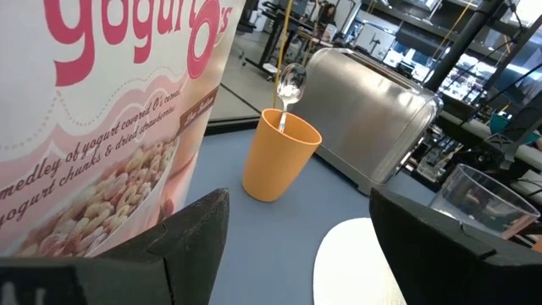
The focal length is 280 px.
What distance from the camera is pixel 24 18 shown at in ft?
0.188

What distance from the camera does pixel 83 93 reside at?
0.081 metres

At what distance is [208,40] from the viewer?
0.160 m

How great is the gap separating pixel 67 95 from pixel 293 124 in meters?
0.314

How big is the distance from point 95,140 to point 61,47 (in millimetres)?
36

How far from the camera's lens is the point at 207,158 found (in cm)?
39.3

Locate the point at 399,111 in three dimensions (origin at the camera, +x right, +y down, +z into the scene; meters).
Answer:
(0.208, -0.072, 0.451)

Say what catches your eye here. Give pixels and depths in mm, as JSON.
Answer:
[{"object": "cereal box", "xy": [101, 127], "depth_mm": 96}]

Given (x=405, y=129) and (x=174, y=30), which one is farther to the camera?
(x=405, y=129)

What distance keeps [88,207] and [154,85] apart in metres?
0.057

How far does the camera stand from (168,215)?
22.9 cm

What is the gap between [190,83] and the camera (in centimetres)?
16.1

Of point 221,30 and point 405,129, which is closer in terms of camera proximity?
point 221,30

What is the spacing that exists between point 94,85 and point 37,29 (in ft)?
0.081

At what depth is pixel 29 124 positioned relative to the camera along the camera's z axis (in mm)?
68

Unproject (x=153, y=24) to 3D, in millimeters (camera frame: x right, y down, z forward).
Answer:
(-45, -49, 102)

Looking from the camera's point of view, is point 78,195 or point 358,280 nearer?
point 78,195

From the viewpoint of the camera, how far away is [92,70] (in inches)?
3.20
